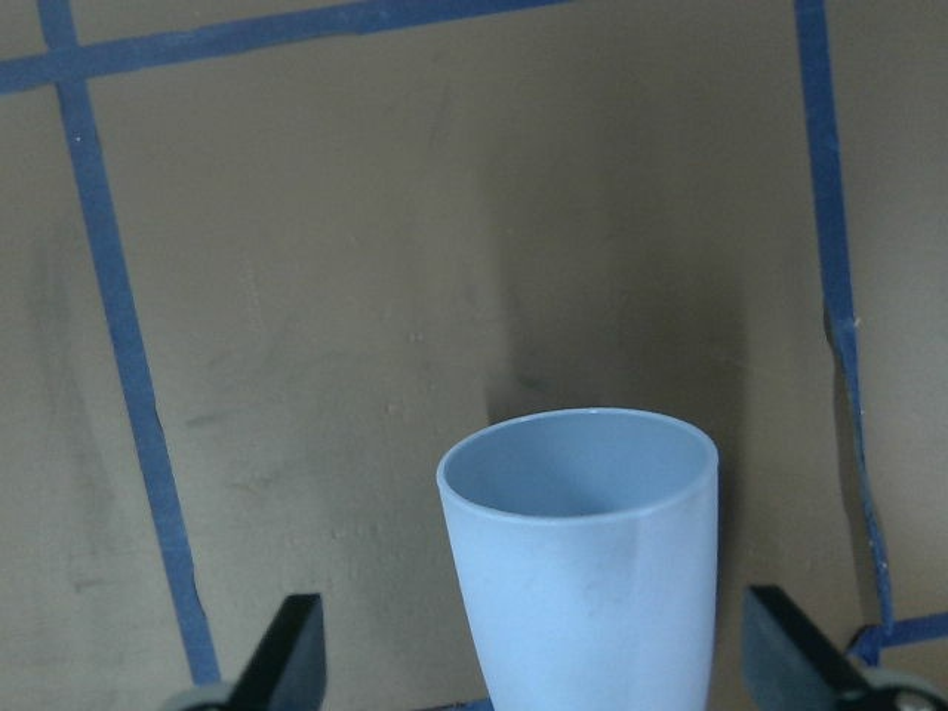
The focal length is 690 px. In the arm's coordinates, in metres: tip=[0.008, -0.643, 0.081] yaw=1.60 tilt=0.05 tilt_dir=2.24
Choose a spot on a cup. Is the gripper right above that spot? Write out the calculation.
Cup: pixel (585, 563)
Going straight down, the gripper lands at: (523, 585)
Offset right in the picture ≈ 0.015 m
Offset up in the picture ≈ 0.007 m
Picture right, in the arm's axes = (cos(yaw), sin(yaw)) = (cos(1.60), sin(1.60)) = (-0.029, 1.000)
Picture up, in the arm's axes = (-sin(yaw), cos(yaw)) = (-1.000, -0.029)
Move = offset right · picture right + offset up · picture up = 0.015 · (-0.029, 1.000) + 0.007 · (-1.000, -0.029) = (-0.007, 0.015) m
Goal = tip + move = (0.008, -0.643) + (-0.007, 0.015) = (0.001, -0.628) m
Length of the move = √((-0.007)² + 0.015²) = 0.017 m
Lined up (within 0.02 m)? 0.017 < 0.02, so yes
